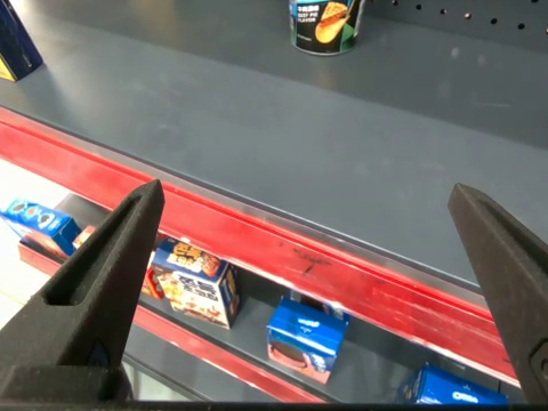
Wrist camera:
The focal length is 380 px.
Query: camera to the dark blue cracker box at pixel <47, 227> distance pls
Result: 61.8 centimetres
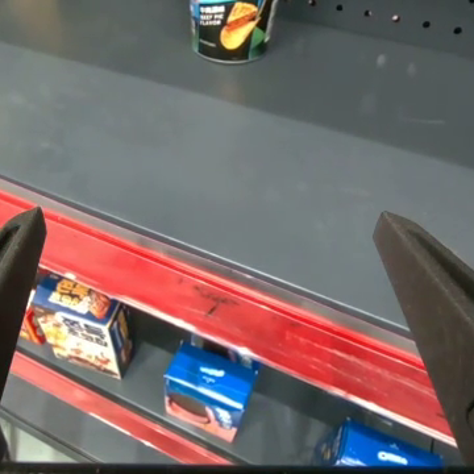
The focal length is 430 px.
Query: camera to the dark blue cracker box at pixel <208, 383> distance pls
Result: 45.9 centimetres
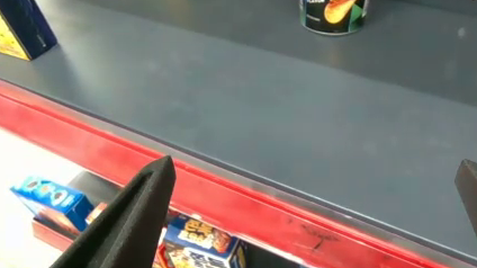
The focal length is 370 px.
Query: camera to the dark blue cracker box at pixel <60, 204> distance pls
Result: 61.9 centimetres
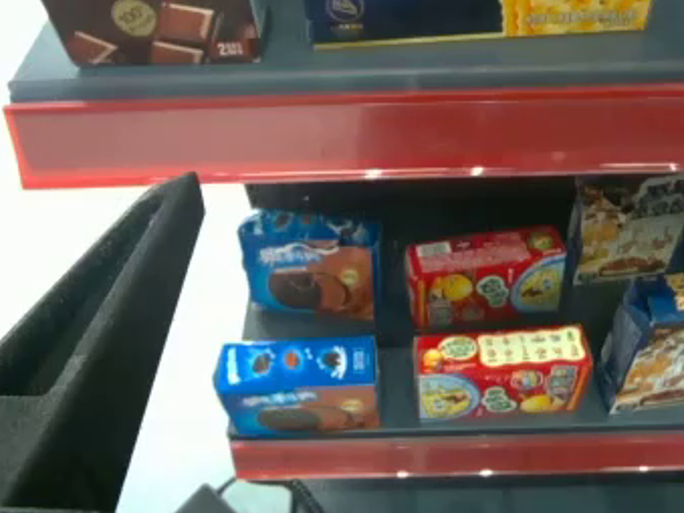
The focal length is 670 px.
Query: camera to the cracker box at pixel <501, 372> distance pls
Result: 54.6 centimetres
